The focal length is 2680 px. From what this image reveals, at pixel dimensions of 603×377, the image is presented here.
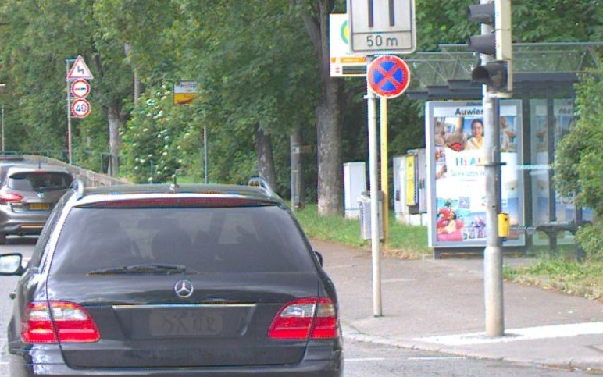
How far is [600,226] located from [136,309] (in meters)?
21.6

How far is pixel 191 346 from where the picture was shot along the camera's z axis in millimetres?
13044

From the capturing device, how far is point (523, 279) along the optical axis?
31951 millimetres

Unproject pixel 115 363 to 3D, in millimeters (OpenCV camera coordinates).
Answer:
(-908, 850, 13061)

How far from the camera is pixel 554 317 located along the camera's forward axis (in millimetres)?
25614

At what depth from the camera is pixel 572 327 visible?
24.6 meters

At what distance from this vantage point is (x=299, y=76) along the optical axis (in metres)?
51.2

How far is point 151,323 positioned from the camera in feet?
42.7

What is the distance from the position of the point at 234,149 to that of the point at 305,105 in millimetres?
17833

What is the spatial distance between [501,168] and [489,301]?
8.82 metres

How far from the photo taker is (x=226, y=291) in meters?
13.2

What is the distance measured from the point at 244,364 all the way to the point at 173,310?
17.2 inches

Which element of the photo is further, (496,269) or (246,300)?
(496,269)

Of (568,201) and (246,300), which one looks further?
(568,201)

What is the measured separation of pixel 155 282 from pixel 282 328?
67cm

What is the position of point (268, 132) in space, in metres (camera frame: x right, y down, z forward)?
(-0.76, -1.29, 61.74)

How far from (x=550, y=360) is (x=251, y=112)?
38951 mm

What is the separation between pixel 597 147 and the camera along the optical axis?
104 ft

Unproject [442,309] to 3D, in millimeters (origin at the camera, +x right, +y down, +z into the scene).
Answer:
(1419, 1210, 26995)

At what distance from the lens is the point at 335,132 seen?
62.1 meters
